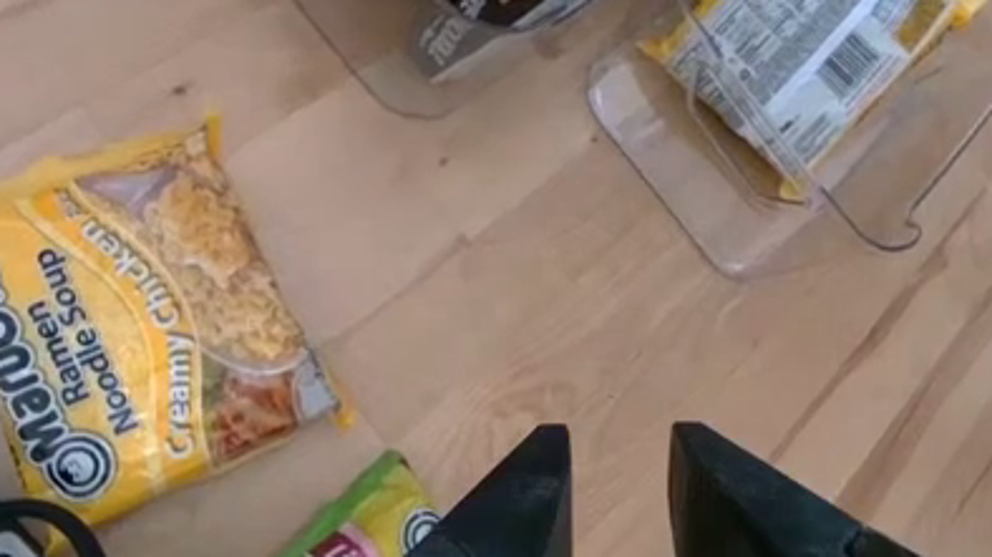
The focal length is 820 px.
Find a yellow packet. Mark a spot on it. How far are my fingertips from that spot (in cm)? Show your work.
Where the fingertips would meet: pixel (628, 458), depth ≈ 11.0 cm
Yellow packet: pixel (119, 346), depth ≈ 28.5 cm
Forward = object depth − fingertip depth = 28.5 − 11.0 = 17.5 cm
Right of the fingertips ≈ -16.2 cm
Down from the fingertips ≈ -0.8 cm
Total distance = √(forward² + right² + down²) = √(17.5² + (-16.2)² + (-0.8)²) = 23.9 cm
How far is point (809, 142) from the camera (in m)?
0.434
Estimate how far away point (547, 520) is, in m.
0.073
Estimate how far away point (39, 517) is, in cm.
26.9
